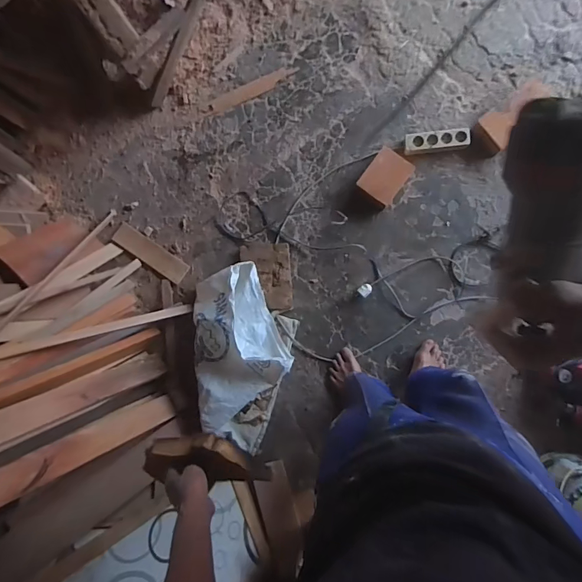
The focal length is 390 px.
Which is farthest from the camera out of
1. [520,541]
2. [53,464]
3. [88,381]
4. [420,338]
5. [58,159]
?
[58,159]

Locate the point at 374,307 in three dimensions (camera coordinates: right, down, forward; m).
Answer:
(0.278, 0.054, 1.319)

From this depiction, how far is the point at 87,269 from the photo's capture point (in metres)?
1.343

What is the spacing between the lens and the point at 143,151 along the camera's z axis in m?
1.429

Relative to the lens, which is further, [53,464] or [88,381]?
[88,381]

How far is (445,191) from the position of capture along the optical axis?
130.7 cm

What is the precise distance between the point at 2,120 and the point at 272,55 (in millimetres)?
990

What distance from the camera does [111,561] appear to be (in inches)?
38.74

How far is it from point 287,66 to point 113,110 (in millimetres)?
652

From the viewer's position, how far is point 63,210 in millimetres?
1450

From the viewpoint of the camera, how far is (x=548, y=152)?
270 mm

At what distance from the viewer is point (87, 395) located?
114.3 cm

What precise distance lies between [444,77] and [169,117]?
3.172ft

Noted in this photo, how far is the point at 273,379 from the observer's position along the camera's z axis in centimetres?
125.2

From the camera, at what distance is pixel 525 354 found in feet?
1.102

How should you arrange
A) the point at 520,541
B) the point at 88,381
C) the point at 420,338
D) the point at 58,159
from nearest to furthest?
the point at 520,541 → the point at 88,381 → the point at 420,338 → the point at 58,159

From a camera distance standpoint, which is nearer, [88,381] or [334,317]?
[88,381]

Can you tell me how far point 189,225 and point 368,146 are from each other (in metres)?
0.682

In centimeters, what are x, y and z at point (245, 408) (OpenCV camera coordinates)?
(-15.3, 39.8, 133.1)

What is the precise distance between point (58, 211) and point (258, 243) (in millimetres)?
763

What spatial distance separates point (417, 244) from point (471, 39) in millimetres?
707

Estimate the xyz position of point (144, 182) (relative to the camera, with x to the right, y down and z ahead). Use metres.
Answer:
(-0.528, -0.391, 1.418)

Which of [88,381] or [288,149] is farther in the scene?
[288,149]
